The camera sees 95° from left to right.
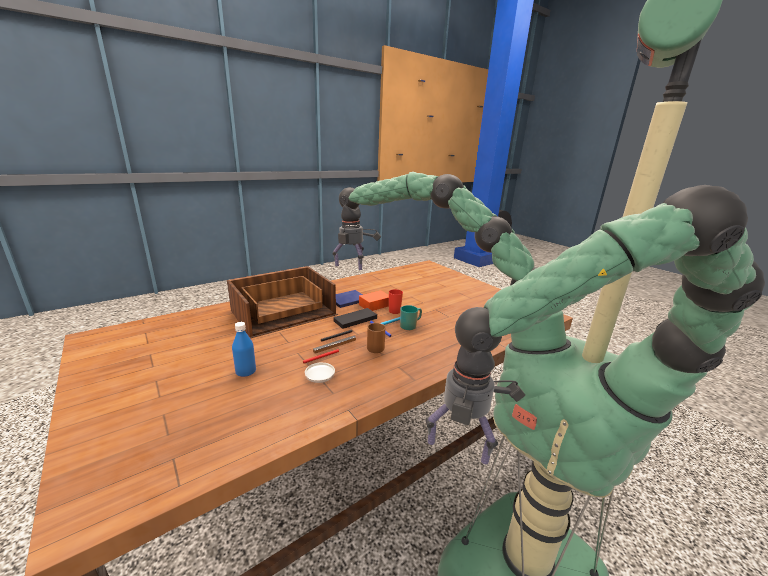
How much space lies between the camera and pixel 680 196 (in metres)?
0.498

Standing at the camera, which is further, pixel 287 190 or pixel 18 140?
pixel 287 190

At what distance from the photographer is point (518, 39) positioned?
159.66 inches

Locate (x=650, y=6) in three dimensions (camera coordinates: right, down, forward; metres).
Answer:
(0.479, -0.506, 0.636)

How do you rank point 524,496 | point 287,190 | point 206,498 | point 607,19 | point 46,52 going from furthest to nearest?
1. point 607,19
2. point 287,190
3. point 46,52
4. point 524,496
5. point 206,498

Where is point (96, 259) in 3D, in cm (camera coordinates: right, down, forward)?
(-268.8, -26.6, 330.9)

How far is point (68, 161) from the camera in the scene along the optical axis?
9.767 feet

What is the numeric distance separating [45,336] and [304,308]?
2711 mm

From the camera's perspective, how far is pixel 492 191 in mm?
4678

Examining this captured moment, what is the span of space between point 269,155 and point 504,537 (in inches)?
154.37

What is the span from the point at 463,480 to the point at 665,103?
5.638ft

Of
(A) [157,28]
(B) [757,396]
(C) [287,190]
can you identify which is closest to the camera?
(B) [757,396]

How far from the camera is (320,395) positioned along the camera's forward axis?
1098 millimetres

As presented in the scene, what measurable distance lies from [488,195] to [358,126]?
188.8cm

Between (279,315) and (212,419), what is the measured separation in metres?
0.556

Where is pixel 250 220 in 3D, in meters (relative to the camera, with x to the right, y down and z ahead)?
(-1.517, -0.767, 4.022)

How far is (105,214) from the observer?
3.238m

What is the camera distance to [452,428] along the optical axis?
2101 mm

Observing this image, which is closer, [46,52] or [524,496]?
[524,496]

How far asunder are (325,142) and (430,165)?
167.7 cm

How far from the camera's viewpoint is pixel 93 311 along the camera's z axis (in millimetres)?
3255

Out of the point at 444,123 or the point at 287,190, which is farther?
the point at 444,123

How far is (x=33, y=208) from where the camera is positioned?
2946 mm
